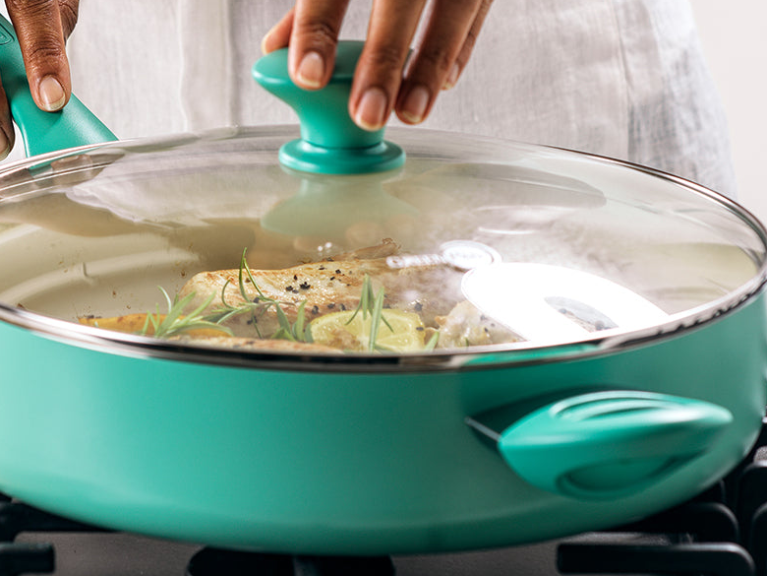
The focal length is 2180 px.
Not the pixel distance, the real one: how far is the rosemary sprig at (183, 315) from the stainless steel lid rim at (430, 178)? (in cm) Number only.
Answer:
12.0
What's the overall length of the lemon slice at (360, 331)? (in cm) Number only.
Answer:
4.2
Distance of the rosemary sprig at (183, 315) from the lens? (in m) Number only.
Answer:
0.791
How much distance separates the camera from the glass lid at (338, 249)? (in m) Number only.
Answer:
0.802
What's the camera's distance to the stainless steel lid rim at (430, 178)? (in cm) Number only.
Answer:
84.7
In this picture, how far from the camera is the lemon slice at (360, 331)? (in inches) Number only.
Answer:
30.2
